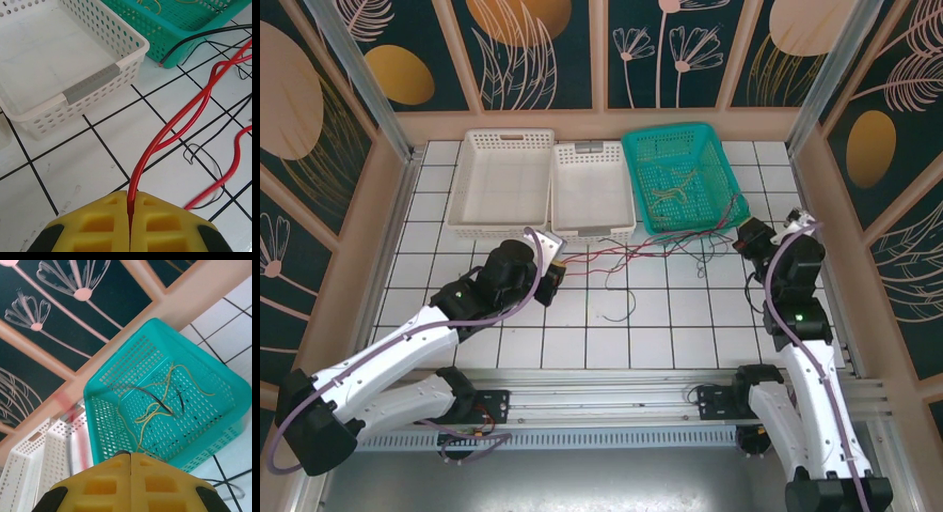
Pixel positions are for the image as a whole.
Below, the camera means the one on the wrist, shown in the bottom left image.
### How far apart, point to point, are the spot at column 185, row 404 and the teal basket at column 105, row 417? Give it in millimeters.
183 mm

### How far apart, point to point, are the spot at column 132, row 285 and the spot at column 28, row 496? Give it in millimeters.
697 mm

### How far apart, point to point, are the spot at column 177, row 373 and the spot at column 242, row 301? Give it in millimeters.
221 mm

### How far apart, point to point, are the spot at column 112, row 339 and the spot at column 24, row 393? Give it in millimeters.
338 mm

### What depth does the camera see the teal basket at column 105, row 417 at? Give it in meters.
0.486 m

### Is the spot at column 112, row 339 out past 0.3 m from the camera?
yes

